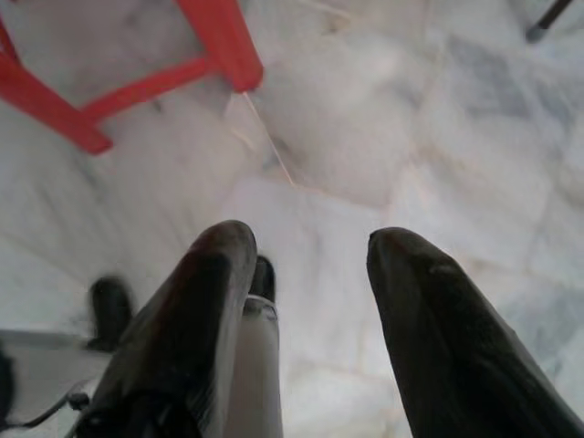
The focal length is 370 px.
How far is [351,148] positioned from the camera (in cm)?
63.8

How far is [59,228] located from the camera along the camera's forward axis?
0.624 metres

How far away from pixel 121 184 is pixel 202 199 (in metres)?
0.139

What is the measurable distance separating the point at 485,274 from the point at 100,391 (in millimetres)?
704

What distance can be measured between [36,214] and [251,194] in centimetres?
36.8

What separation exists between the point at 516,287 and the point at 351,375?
33.5 cm

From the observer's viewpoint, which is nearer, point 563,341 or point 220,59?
point 220,59

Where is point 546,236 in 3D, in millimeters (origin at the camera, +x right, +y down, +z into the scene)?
(461, 37, 654)

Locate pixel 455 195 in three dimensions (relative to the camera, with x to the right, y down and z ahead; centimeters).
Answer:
(29.3, -3.6, 64.6)

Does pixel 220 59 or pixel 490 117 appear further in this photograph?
pixel 490 117

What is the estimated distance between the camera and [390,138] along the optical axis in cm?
64.1

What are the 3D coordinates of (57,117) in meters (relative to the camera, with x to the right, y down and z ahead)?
(-0.302, -0.128, 0.472)

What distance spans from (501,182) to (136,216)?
2.116ft

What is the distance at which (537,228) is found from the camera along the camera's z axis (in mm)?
653

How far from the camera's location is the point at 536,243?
25.73 inches

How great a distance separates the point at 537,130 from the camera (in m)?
0.649

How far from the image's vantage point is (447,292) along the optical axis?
0.212 ft

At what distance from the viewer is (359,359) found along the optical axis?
0.646 m

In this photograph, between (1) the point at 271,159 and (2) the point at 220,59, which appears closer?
(2) the point at 220,59

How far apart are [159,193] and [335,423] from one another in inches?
20.07

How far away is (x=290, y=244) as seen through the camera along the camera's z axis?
638mm
